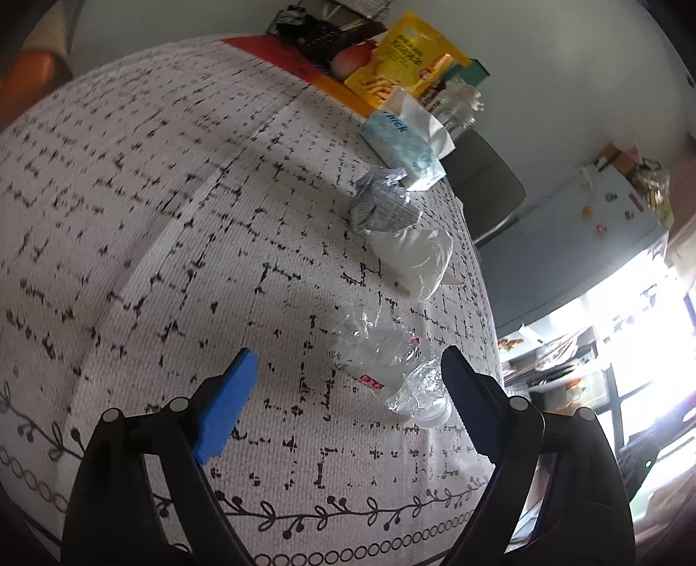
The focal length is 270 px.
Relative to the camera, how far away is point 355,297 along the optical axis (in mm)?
214

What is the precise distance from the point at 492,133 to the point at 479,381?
1.16m

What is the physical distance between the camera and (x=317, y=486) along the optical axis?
12.0 centimetres

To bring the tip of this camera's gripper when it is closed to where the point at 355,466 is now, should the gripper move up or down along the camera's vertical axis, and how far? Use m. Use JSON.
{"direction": "down", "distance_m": 0.084}

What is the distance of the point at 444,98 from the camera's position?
0.52 metres

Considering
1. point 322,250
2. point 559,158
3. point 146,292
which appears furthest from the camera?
point 559,158

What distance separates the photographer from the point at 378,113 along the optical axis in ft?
1.22

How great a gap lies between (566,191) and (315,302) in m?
1.41

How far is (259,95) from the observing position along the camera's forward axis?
0.29 m

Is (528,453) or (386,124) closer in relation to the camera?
(528,453)

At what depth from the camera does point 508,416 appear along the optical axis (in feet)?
0.20

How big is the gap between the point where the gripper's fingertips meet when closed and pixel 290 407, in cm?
5.1

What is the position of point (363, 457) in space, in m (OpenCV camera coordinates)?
(0.010, 0.116, 0.146)

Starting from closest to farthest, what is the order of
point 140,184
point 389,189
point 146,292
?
point 146,292 < point 140,184 < point 389,189

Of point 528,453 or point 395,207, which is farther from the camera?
point 395,207

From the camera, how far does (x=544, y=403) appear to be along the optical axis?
2155 mm

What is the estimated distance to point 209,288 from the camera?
5.63 inches

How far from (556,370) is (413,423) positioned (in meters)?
2.05

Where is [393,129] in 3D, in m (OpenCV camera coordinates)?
(0.074, -0.237, 0.373)

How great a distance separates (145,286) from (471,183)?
1.00m

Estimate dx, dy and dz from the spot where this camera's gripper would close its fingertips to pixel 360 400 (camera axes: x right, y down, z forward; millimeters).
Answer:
(10, 47, 38)

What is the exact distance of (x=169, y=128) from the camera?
0.564 ft

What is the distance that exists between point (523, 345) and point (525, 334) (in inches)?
6.56

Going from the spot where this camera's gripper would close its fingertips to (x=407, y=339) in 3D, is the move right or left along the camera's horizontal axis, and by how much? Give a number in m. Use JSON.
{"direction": "right", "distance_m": 0.042}

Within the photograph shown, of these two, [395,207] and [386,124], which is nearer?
[395,207]

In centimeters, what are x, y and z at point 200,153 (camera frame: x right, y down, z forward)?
(-12.3, -10.6, 18.3)

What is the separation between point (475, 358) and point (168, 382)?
1.019 feet
